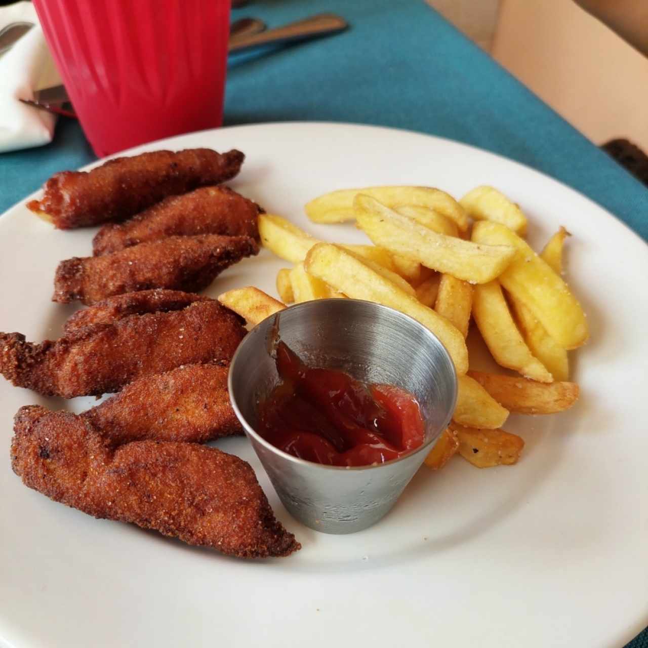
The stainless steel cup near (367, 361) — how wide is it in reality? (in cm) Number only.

6.4

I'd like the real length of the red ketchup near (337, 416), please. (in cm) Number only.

4.5

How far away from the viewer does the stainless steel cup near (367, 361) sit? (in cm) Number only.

28.9

